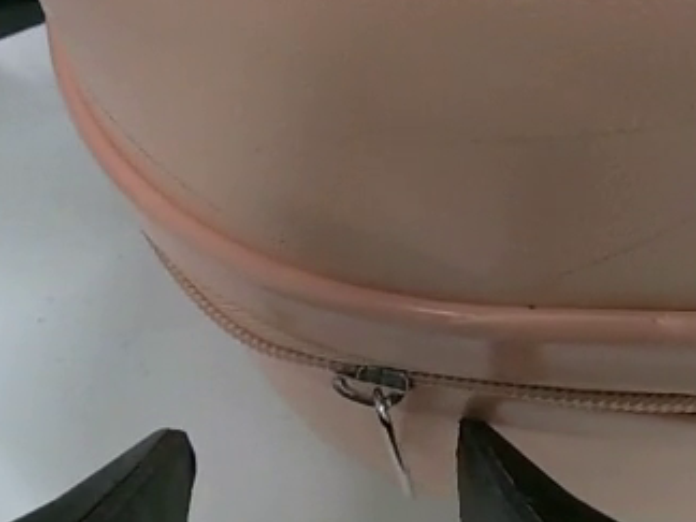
Prompt: Identify whether the suitcase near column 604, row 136 is left or right of the gripper in the image.
Response: right

